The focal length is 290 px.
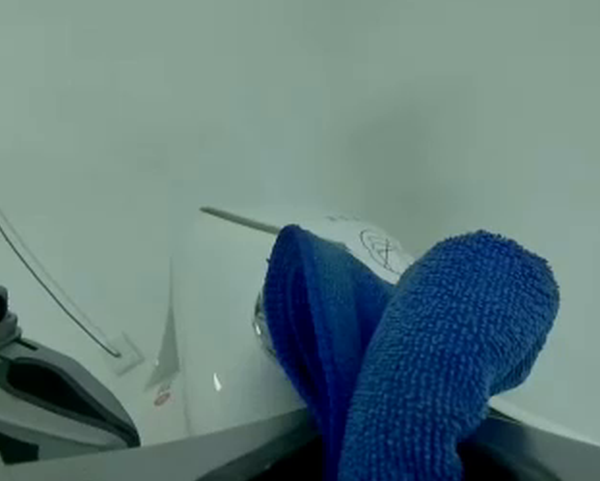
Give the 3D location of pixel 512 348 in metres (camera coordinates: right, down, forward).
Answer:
(0.057, 0.030, 0.062)

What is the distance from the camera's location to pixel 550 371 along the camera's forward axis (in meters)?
0.289

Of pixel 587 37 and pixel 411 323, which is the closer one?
pixel 411 323

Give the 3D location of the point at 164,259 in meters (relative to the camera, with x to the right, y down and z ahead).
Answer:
(-0.357, 0.046, 0.778)

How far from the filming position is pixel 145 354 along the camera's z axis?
758mm

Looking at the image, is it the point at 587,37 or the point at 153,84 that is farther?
the point at 153,84

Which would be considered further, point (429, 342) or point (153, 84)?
point (153, 84)

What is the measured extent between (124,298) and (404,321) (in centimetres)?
83.2

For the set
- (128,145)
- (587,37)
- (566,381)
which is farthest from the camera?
(128,145)

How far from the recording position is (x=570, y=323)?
0.255 metres

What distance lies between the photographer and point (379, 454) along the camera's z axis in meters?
0.054

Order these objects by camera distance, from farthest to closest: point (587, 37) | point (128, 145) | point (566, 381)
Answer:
point (128, 145) → point (566, 381) → point (587, 37)

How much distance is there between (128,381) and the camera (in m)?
0.736

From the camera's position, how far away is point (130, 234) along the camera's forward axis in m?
0.739

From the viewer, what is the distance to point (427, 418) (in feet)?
0.177

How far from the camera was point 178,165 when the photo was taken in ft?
2.501

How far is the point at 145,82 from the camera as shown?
72.3 centimetres

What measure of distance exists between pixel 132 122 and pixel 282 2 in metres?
0.479

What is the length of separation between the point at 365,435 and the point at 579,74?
1.172ft

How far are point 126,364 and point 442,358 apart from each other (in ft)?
2.935

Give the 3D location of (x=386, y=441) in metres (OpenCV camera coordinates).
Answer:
(0.017, 0.045, 0.055)

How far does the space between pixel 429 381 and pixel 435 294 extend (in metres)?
0.025

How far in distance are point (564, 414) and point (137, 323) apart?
37.54 inches
